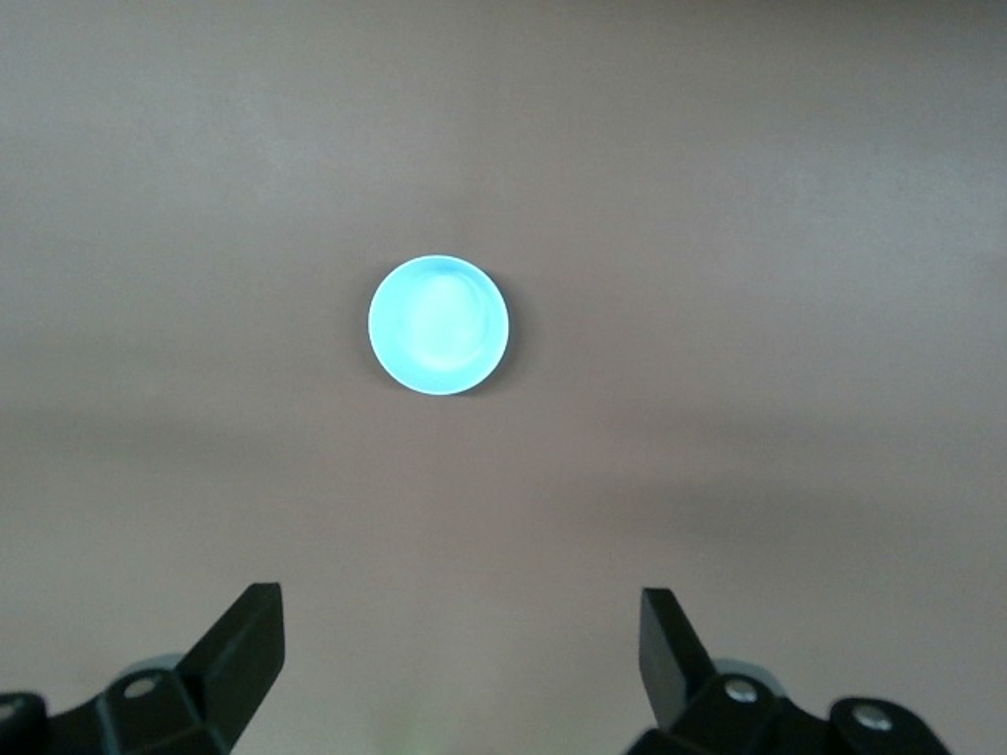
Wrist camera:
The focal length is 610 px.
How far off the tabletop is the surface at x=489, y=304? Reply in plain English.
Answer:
It's 1.9 cm up.
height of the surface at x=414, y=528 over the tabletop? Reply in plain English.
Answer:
It's 0.0 cm up.
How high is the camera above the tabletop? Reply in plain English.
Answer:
The camera is at 56.0 cm.
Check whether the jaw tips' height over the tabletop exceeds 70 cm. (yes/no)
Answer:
no
